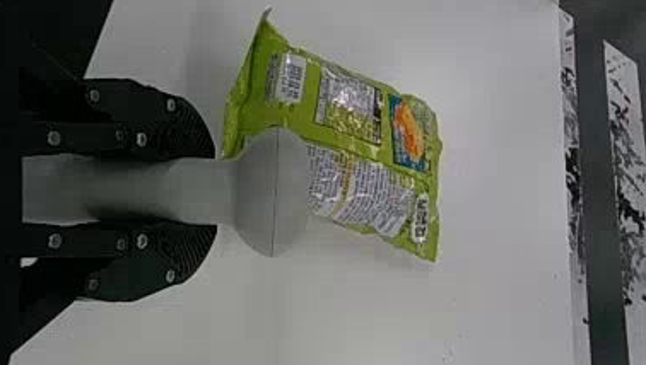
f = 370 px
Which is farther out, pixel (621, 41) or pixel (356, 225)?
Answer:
Pixel (621, 41)
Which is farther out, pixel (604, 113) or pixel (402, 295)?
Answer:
Pixel (604, 113)
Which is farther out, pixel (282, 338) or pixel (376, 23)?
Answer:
Pixel (376, 23)
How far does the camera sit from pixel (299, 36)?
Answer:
~37.5 cm
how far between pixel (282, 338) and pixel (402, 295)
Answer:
~13.0 cm
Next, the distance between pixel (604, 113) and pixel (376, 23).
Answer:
~237.0 cm
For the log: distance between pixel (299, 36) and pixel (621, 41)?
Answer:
~301.3 cm
